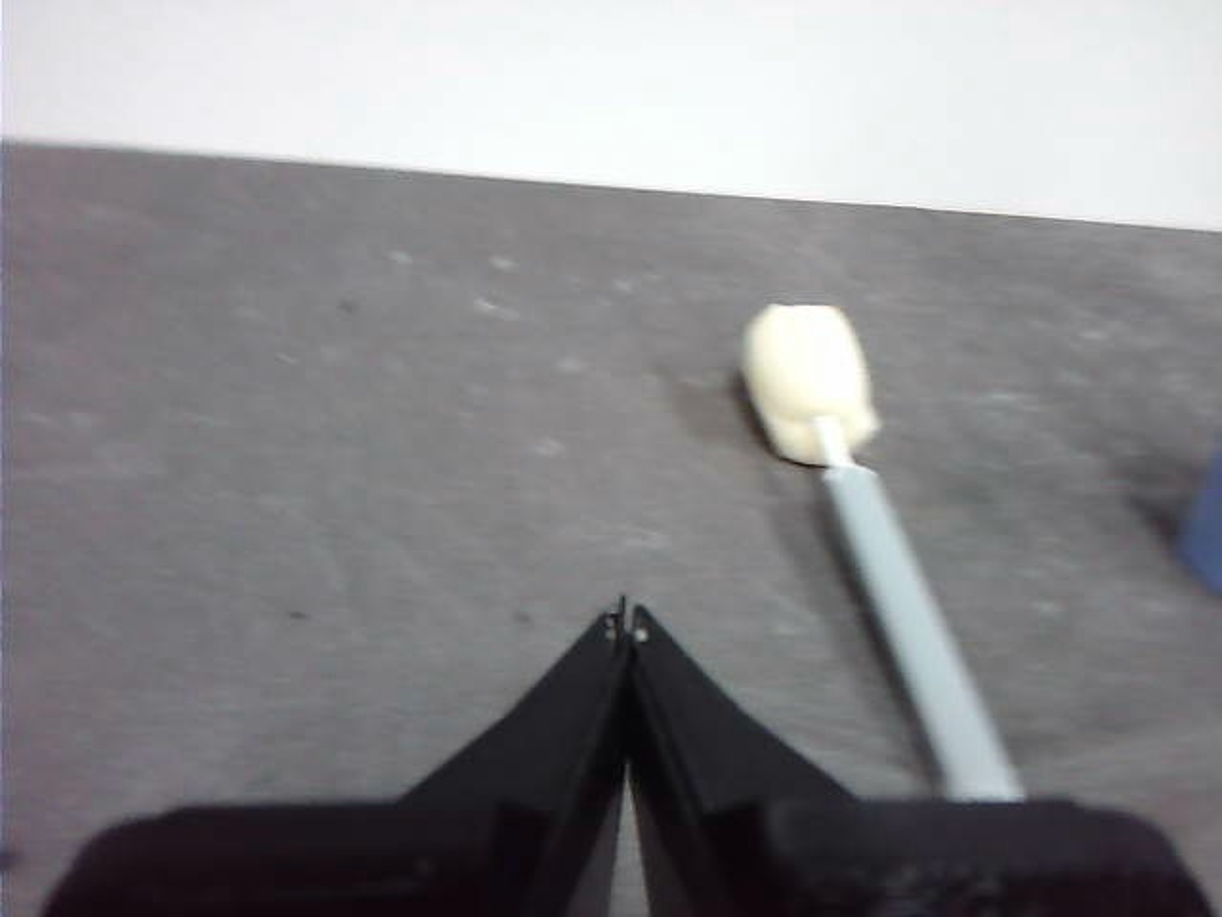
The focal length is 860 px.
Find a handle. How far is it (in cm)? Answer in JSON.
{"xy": [978, 772], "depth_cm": 25.5}
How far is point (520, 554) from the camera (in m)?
0.322
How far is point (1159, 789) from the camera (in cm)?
27.2
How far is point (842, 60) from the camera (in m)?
0.725
